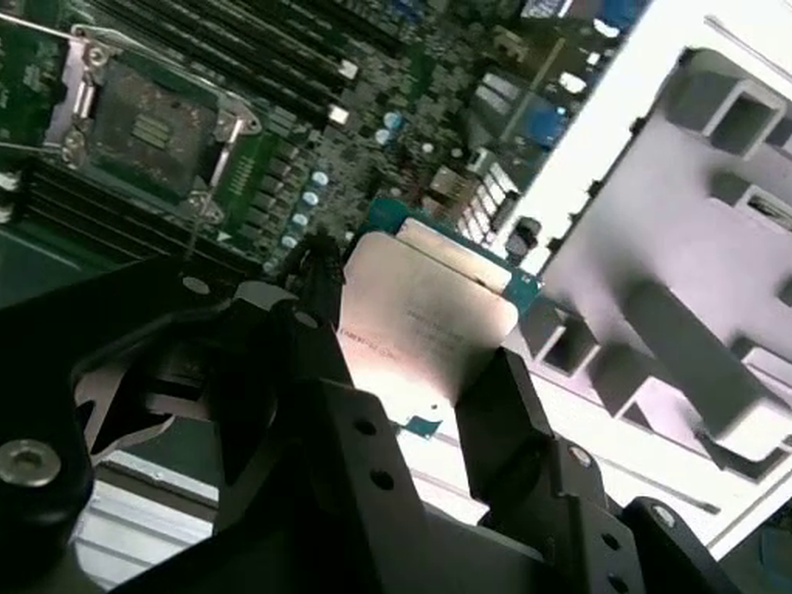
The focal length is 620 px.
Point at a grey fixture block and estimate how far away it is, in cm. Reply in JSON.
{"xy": [746, 419], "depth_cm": 26.9}
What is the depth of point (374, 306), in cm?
14.9
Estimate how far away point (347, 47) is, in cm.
31.0
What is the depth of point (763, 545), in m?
1.584
